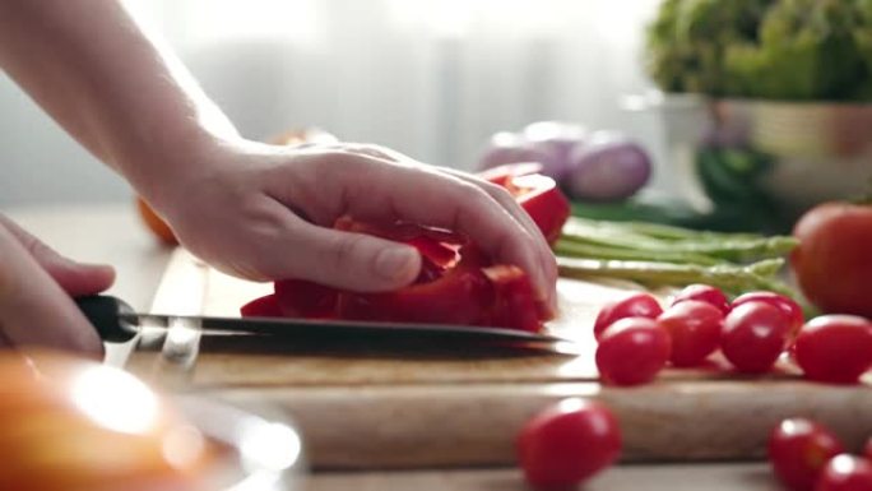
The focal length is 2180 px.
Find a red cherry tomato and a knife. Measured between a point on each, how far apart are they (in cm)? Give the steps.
Red cherry tomato: pixel (632, 351), depth ≈ 84.4 cm
Knife: pixel (301, 329), depth ≈ 88.6 cm
Difference in the image plane ≈ 13.1 cm
Depth difference = 88.6 - 84.4 = 4.2 cm
Straight-line distance = √(difference in the image plane² + depth difference²) = √(13.1² + 4.2²) = 13.8 cm
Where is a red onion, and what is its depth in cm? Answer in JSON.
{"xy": [607, 168], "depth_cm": 144.8}
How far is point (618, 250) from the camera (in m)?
1.199
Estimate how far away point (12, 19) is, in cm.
98.0
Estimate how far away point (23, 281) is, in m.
0.830
